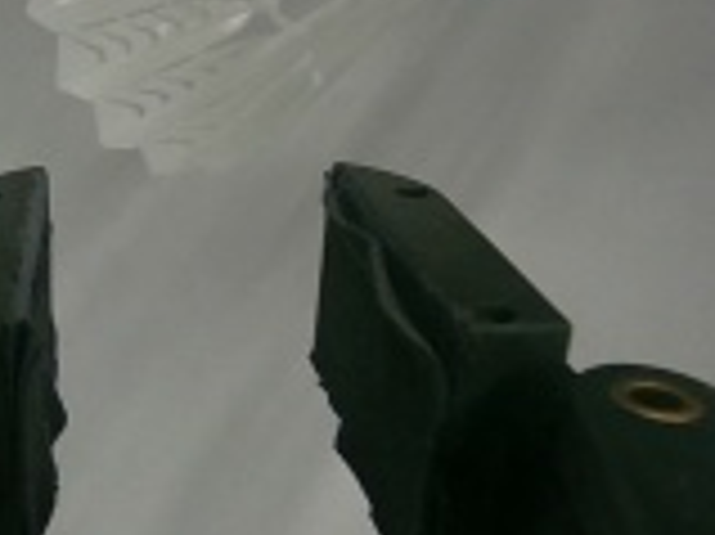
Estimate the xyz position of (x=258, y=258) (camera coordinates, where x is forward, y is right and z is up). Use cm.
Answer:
(18.4, -1.9, 0.2)

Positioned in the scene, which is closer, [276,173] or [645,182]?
[276,173]

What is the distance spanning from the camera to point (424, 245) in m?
0.095

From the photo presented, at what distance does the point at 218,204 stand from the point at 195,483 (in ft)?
0.173

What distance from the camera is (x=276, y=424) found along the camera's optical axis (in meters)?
0.174

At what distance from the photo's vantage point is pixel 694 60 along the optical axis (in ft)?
0.785

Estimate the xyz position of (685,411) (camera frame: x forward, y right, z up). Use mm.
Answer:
(82, 24, -11)

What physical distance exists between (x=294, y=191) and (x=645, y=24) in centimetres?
9.6

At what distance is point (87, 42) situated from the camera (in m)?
0.136

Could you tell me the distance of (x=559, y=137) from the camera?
0.717ft

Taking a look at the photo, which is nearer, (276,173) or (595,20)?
(276,173)

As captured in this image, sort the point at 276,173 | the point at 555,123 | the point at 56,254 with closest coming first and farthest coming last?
the point at 56,254 → the point at 276,173 → the point at 555,123

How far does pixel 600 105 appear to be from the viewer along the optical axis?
8.86 inches

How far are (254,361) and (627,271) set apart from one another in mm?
80

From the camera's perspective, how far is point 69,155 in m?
0.178

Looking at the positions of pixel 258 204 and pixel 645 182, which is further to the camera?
pixel 645 182

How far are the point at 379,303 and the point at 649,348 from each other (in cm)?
12.6

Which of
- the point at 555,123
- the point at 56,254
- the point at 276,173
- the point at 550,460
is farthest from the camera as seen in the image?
the point at 555,123

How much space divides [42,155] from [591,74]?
0.394 feet

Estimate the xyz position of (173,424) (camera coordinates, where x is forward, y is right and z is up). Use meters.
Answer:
(0.168, -0.032, -0.027)

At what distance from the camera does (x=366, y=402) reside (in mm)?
99

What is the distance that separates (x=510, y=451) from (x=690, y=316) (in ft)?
0.452

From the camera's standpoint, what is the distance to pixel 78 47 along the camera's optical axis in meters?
0.136
